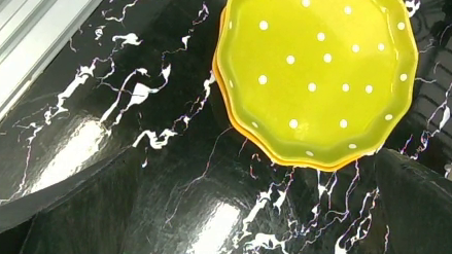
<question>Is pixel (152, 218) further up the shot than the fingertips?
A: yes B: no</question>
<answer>B: no</answer>
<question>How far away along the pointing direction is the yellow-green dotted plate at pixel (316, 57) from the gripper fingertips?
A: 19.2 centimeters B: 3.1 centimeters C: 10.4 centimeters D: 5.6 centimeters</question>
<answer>A: 19.2 centimeters</answer>
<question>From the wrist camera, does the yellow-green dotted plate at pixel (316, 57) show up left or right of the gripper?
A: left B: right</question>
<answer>B: right</answer>
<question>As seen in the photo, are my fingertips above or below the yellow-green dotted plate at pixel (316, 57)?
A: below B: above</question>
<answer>A: below</answer>
